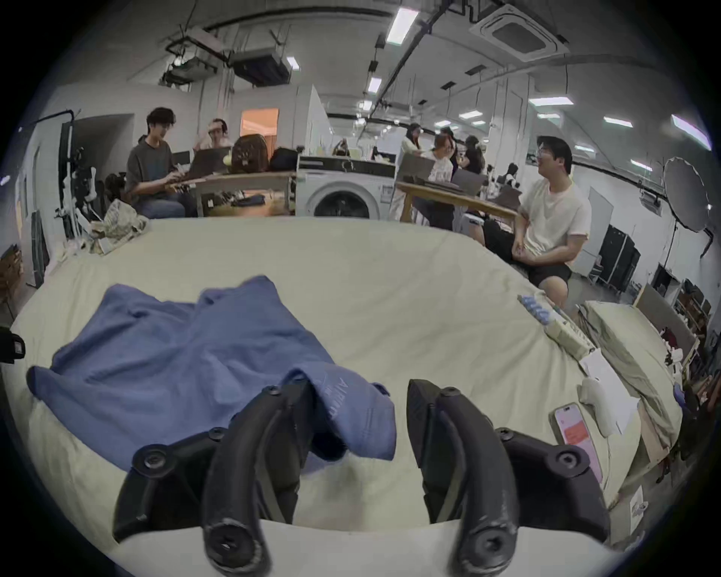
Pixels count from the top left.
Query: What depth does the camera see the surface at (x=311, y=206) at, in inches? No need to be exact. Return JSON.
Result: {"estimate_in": 48}
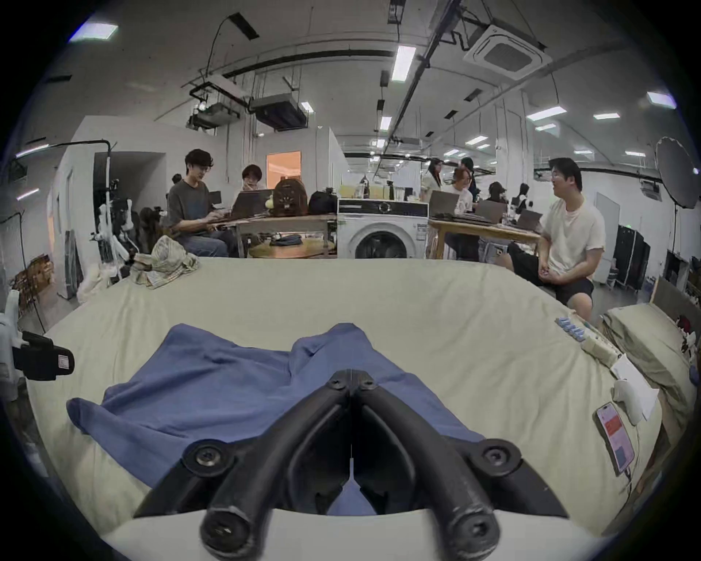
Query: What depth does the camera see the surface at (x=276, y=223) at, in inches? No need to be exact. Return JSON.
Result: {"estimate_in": 51}
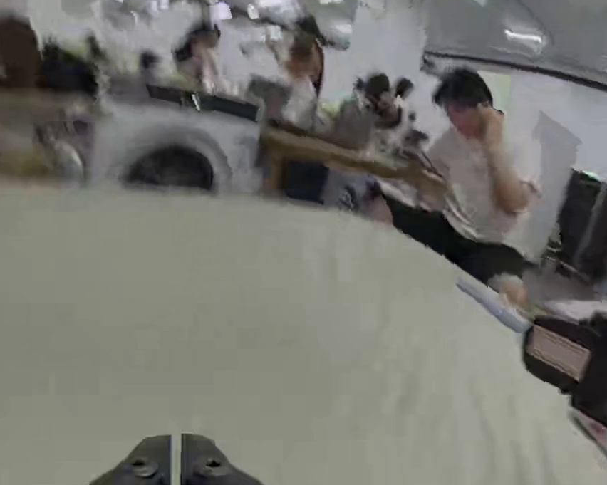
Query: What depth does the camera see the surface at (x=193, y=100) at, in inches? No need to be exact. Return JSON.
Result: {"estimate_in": 51}
